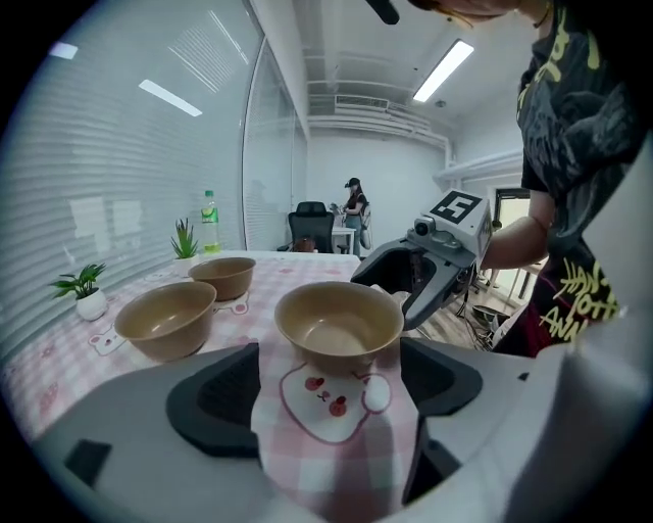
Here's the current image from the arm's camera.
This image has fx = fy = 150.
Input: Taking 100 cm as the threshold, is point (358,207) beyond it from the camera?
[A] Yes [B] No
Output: A
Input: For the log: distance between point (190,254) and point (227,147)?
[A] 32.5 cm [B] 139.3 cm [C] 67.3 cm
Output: C
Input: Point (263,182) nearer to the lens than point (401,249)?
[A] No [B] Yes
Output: A
